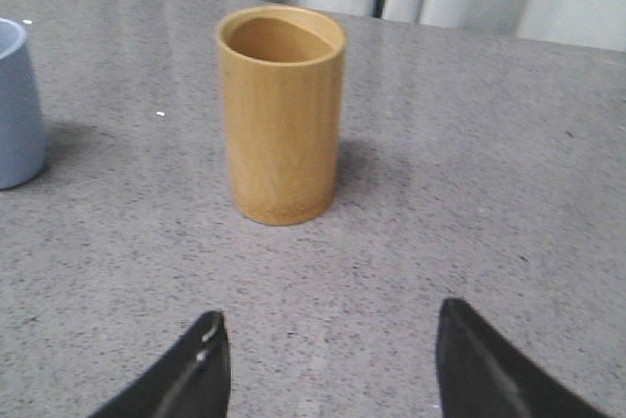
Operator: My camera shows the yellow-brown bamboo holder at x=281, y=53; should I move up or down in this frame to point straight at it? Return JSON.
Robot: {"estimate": "up"}
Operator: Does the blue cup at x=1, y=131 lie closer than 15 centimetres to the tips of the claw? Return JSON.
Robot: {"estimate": false}
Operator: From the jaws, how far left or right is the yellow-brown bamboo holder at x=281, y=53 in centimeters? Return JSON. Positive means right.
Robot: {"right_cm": -3.8}
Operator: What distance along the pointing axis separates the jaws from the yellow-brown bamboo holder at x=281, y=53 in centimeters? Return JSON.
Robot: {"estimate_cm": 30.7}
